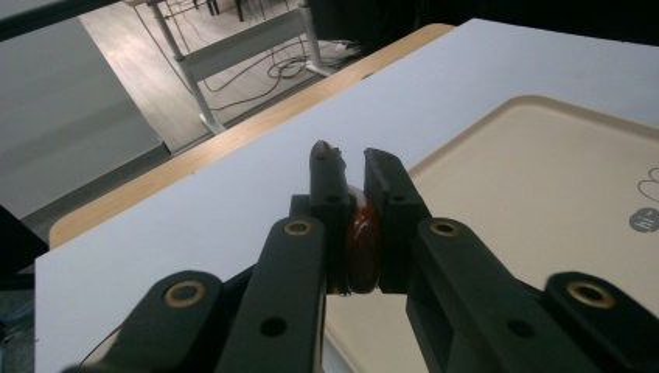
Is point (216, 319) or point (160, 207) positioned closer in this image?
point (216, 319)

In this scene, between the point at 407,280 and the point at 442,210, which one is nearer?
the point at 407,280

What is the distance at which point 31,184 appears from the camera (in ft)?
4.664

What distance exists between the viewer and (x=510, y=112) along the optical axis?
411 mm

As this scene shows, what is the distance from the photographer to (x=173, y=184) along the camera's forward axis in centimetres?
44.5

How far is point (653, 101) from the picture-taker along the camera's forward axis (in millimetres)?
381

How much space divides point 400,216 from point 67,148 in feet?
5.858

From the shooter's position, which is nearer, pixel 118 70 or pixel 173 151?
pixel 173 151

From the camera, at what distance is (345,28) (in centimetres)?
201.1

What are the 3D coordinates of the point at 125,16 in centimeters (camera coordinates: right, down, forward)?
(-276.0, -231.0, 453.9)

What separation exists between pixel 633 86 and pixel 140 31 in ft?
15.041

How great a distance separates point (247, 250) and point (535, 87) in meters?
0.421

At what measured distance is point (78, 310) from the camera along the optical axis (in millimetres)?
325

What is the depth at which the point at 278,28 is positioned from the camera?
6.265 ft

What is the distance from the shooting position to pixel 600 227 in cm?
27.8

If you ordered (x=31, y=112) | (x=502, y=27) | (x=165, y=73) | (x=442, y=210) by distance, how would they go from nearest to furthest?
(x=442, y=210), (x=502, y=27), (x=31, y=112), (x=165, y=73)

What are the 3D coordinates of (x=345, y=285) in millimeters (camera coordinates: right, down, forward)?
(5, 27, 93)

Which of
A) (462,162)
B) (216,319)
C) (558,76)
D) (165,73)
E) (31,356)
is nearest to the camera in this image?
(216,319)

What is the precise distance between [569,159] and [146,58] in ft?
11.667

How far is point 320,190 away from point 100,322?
0.326m

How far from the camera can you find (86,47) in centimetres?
133.8

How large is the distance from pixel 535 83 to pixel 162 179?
21.31 inches

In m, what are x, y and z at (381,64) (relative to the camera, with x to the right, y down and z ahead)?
(0.102, -0.231, 0.639)
